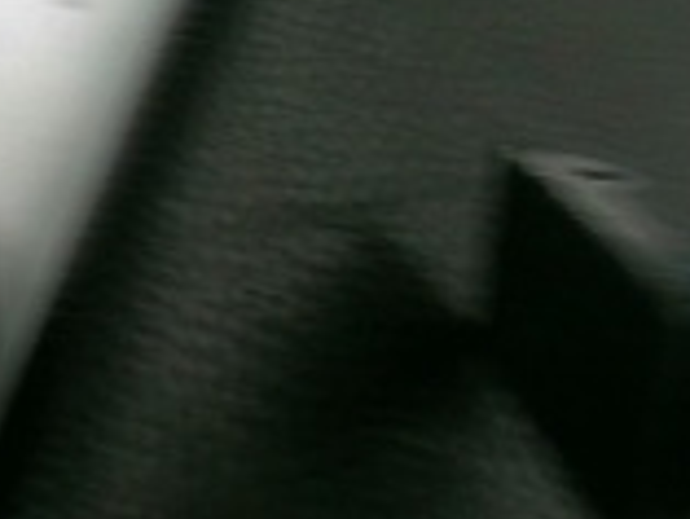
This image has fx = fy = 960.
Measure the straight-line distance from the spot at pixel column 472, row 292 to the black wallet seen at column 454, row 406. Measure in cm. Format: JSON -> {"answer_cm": 1.3}
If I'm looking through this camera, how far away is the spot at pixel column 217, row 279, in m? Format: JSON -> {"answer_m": 0.096}
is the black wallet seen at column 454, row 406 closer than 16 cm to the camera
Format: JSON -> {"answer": true}
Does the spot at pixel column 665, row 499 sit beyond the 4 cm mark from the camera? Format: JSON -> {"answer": true}
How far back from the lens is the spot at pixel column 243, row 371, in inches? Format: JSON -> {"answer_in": 3.7}
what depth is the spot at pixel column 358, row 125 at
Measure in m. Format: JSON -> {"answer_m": 0.111}
